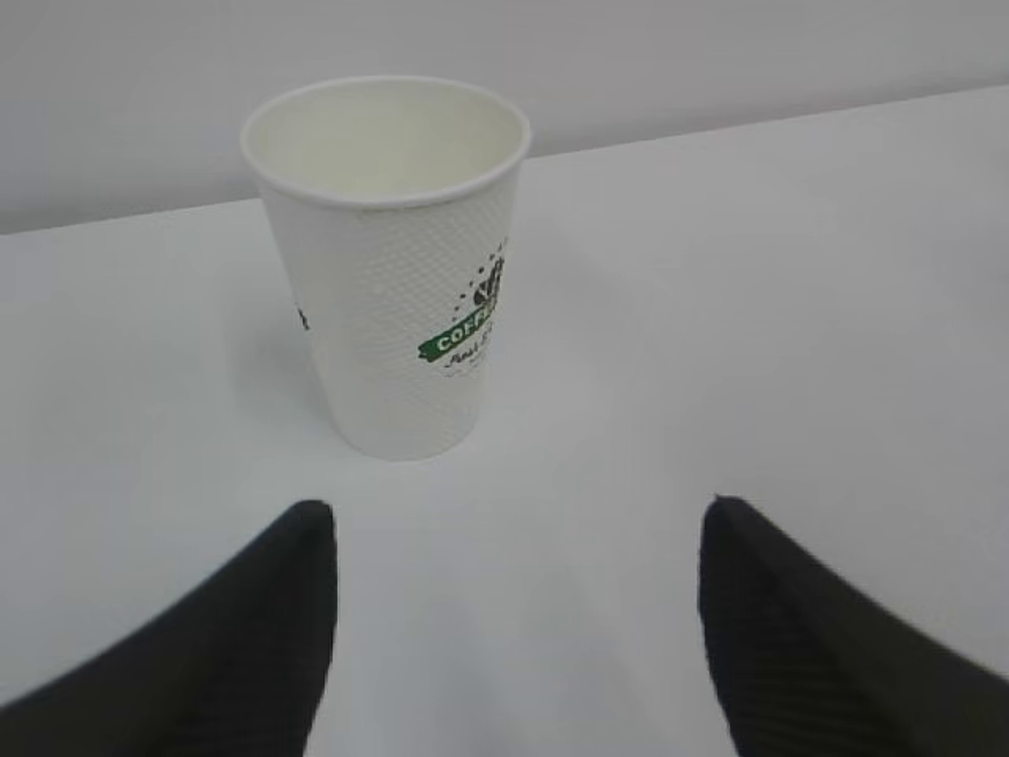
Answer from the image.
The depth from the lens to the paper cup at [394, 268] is 0.219 meters.
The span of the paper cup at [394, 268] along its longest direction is 0.121 meters.
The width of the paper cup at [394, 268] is 0.072 meters.
